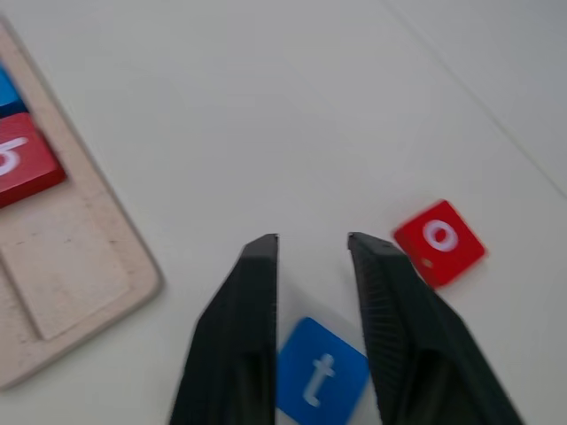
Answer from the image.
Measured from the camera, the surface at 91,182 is 5.4 in away.
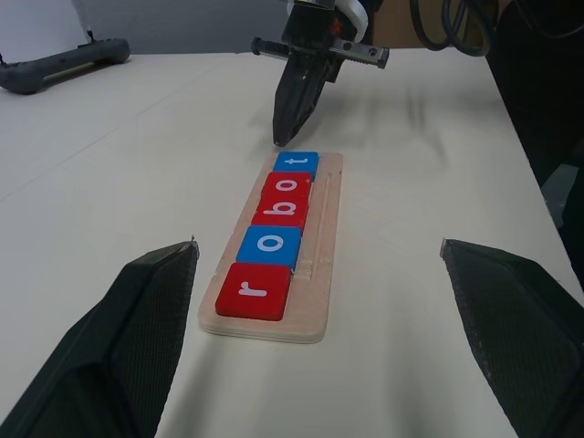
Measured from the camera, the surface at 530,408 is 2.7 in away.
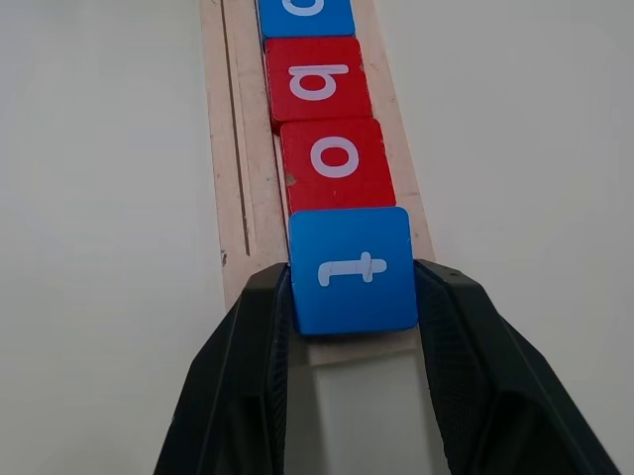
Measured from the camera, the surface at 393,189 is 4.3 in away.
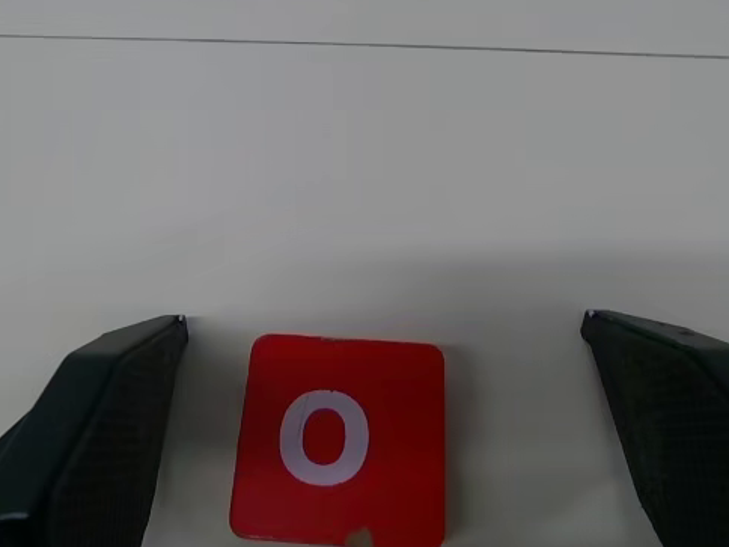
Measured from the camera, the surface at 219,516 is 3.7 in away.
